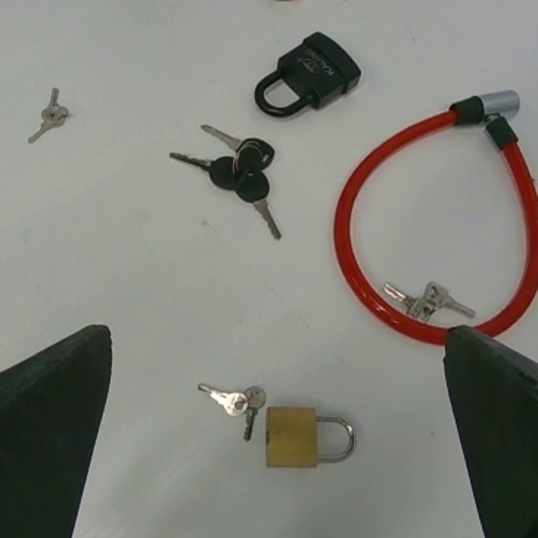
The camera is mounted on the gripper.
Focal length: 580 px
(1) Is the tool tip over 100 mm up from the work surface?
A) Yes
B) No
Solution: A) Yes
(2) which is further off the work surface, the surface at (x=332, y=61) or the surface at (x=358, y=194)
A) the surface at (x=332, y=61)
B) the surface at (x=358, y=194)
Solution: A) the surface at (x=332, y=61)
